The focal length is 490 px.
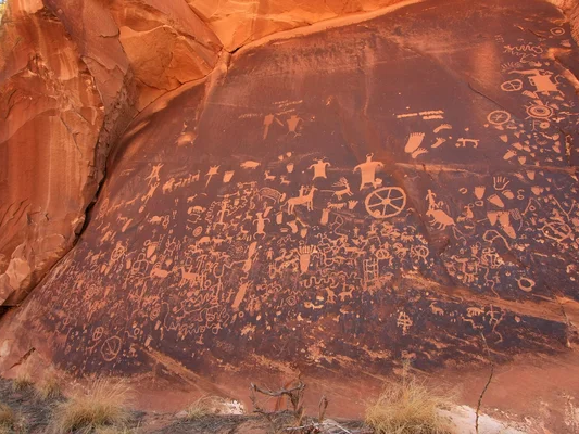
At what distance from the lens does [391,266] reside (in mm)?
3515

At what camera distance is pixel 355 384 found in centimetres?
309

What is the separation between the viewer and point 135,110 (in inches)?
255

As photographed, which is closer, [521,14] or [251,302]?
[251,302]

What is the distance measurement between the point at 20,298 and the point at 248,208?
2804 millimetres

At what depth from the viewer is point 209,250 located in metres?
4.29

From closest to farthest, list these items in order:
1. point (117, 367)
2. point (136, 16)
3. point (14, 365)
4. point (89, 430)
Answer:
point (89, 430) → point (117, 367) → point (14, 365) → point (136, 16)

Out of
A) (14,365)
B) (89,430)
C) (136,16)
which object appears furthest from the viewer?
(136,16)

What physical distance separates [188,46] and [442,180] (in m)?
3.84

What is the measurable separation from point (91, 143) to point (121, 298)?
7.37 feet

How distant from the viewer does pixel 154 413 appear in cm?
350

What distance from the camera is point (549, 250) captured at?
321 centimetres

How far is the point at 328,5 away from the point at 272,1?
740mm

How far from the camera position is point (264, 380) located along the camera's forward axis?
3.32m

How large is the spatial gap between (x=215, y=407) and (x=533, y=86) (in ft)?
11.7

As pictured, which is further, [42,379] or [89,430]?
[42,379]

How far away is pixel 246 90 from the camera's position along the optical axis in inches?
222

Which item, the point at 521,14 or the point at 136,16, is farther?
the point at 136,16

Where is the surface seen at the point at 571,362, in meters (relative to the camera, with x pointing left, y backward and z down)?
(-1.59, -2.74, 0.82)

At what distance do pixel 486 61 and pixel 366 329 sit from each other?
2796 mm

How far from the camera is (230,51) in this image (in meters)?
6.35

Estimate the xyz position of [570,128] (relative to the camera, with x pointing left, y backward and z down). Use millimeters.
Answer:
(-2125, -3691, -669)

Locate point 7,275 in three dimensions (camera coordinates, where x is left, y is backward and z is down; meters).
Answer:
(3.07, -5.38, 0.63)
